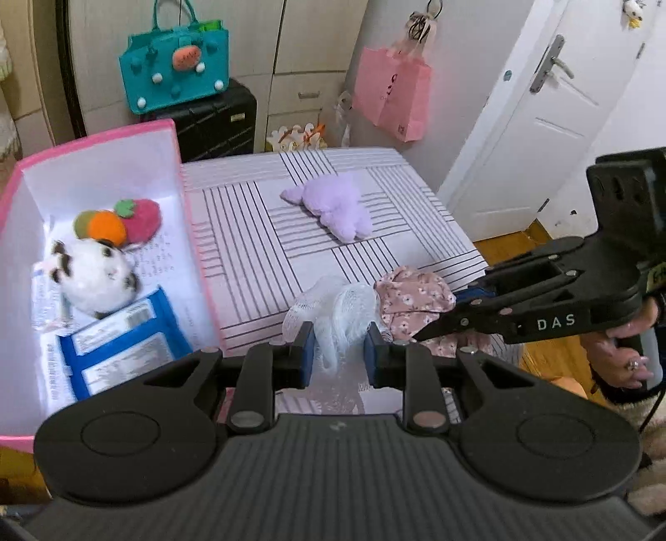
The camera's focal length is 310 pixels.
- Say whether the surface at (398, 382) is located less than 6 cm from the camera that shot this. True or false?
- false
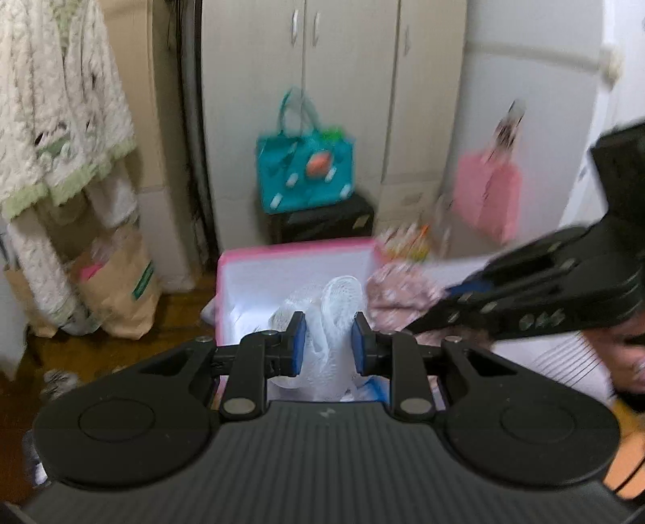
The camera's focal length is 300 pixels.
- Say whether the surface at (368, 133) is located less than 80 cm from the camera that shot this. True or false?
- false
